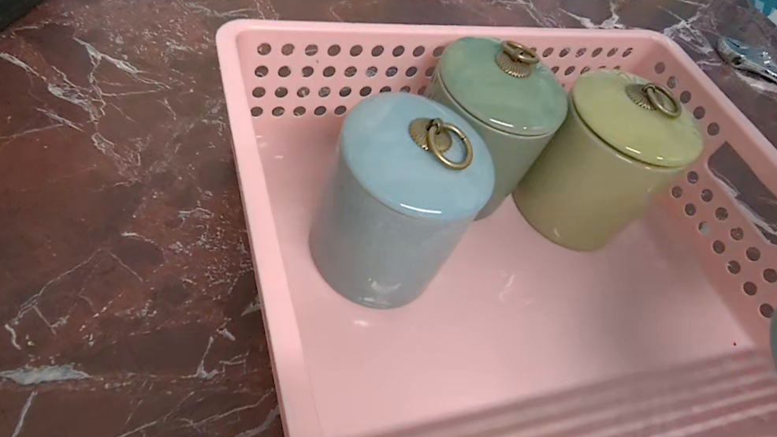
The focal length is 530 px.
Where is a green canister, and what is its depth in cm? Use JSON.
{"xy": [491, 83], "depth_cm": 30.1}
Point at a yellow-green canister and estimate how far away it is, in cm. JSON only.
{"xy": [627, 139], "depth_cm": 30.1}
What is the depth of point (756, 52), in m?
0.575
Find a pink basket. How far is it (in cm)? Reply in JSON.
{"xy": [559, 356], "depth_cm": 30.9}
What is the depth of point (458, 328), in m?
0.307
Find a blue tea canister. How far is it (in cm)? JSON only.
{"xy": [412, 181], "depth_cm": 24.3}
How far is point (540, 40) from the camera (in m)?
0.370
